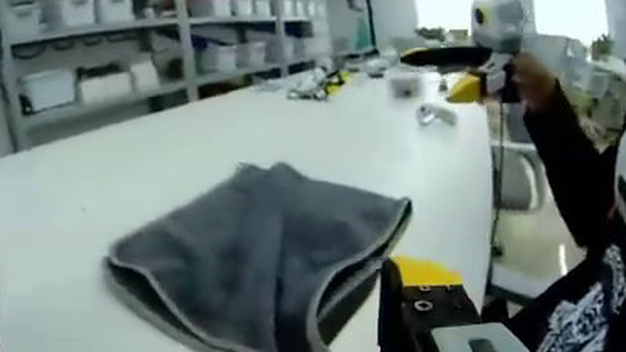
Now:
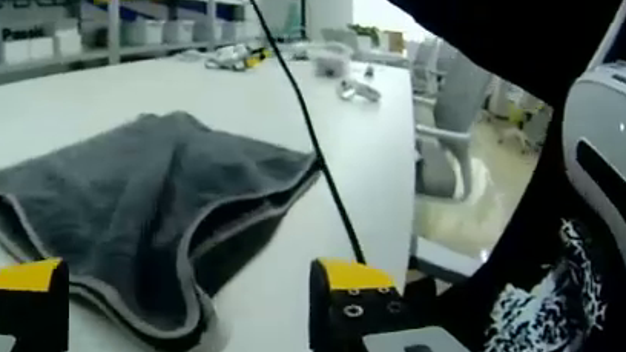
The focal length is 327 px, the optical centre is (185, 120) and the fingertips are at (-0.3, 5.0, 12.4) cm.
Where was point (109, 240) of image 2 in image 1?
[243, 306]
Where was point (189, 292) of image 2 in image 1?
[316, 349]
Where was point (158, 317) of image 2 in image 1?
out of view
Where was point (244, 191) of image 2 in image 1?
[352, 252]
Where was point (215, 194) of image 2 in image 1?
[325, 254]
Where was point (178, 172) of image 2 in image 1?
[289, 233]
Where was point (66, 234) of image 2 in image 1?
[203, 302]
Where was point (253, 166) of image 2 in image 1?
[354, 222]
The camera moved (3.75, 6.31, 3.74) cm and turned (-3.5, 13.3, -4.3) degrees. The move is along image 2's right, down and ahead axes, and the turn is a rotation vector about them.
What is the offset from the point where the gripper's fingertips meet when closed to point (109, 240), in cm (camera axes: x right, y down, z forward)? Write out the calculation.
In image 1: (243, 306)
Lens distortion: too large to triangulate
Depth by eye ≈ 21.5 cm
Right of the camera ≈ -5.3 cm
Down from the camera ≈ 8.5 cm
Offset = (right, down, depth) − fingertips = (-5.3, 8.5, 21.5) − (-0.3, 5.0, 12.4) = (-5.0, 3.5, 9.1) cm
Would closing now pinch that exact spot? no
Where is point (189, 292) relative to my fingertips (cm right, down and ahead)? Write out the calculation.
In image 1: (316, 349)
Lens distortion: too large to triangulate
Depth by eye ≈ 17.5 cm
Right of the camera ≈ 0.3 cm
Down from the camera ≈ 10.2 cm
Offset = (right, down, depth) − fingertips = (0.3, 10.2, 17.5) − (-0.3, 5.0, 12.4) = (0.6, 5.2, 5.1) cm
Would closing now pinch that exact spot? no
